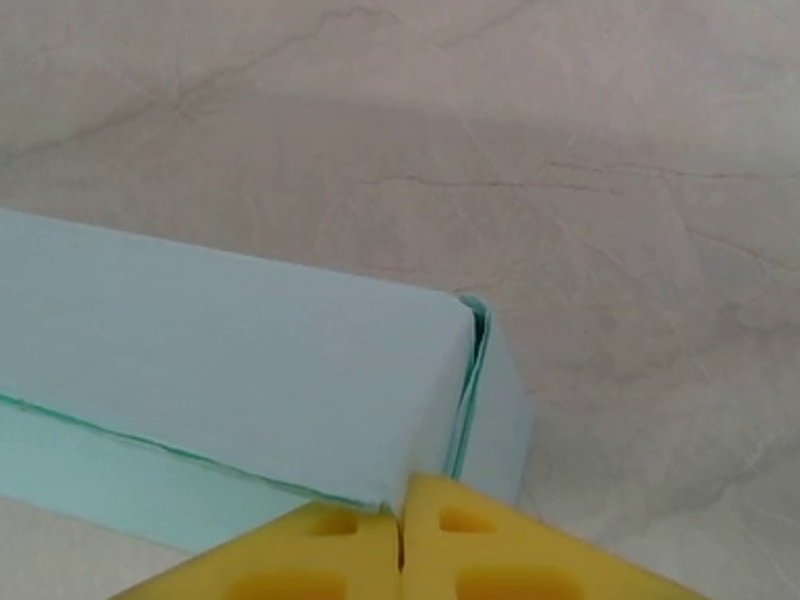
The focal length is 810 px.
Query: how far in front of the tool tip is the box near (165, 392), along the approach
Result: Close to 0.4 in.
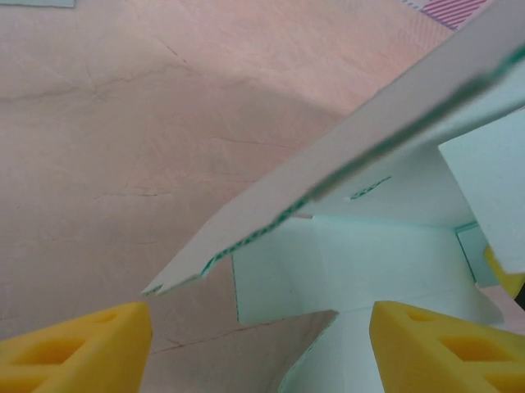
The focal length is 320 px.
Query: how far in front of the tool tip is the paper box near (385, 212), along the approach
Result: Close to 3.0 in.
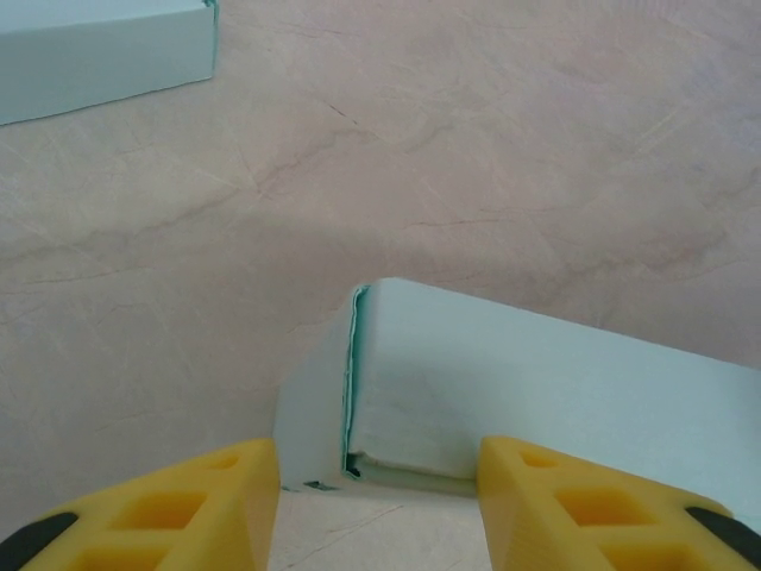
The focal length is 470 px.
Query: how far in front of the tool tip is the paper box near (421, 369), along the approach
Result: Close to 0.4 in.
